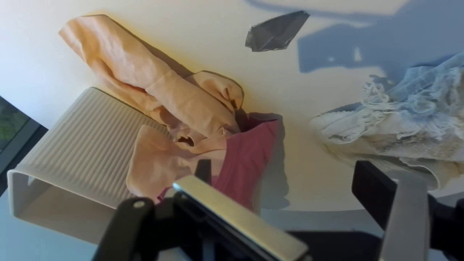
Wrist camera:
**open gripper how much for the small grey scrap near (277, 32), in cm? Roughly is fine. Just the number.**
4

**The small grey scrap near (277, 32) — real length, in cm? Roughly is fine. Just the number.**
7

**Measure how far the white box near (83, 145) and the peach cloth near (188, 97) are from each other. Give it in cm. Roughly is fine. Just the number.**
17

